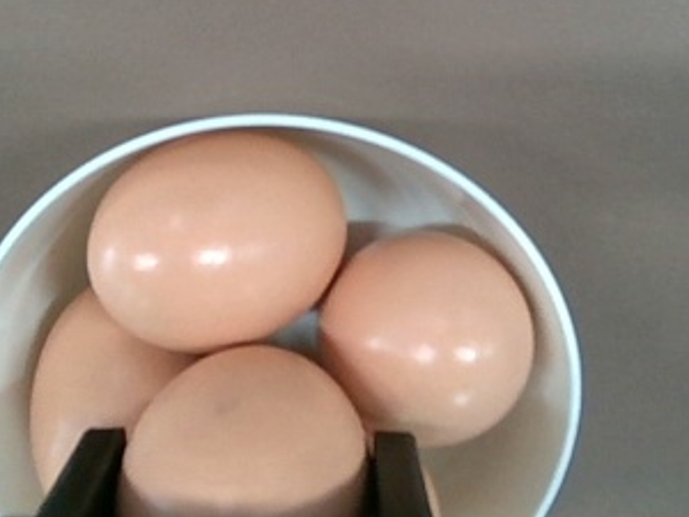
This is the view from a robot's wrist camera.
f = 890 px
- At what distance from the camera does the spot at pixel <63, 1> appear? Answer in cm.
- about 18.3 centimetres
- At what distance from the camera does the egg at pixel <242, 488> appear? Answer in cm.
- about 13.7 centimetres
- At what distance from the camera does the spot at pixel <304, 143> appear? Answer in cm.
- about 18.2 centimetres
- At what distance from the camera does the spot at pixel <497, 263> appear? Answer in cm.
- about 17.8 centimetres
- At what distance from the camera does the spot at pixel <258, 102> appear? Answer in cm.
- about 19.4 centimetres
- At what distance from the camera does the spot at pixel <552, 76> appear? Answer in cm.
- about 19.5 centimetres
